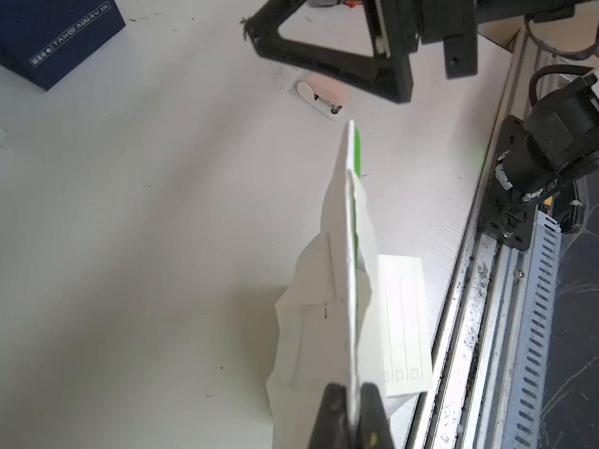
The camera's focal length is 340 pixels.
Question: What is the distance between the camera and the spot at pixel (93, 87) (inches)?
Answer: 16.1 inches.

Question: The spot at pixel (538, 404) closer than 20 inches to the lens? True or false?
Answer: True.

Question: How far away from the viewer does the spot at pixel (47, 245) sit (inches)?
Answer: 13.7 inches.

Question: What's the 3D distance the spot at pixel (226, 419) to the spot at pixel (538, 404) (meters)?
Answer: 0.310 meters.

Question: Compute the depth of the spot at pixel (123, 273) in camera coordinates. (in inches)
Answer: 13.5 inches.

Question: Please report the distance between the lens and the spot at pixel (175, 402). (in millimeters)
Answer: 312 millimeters.

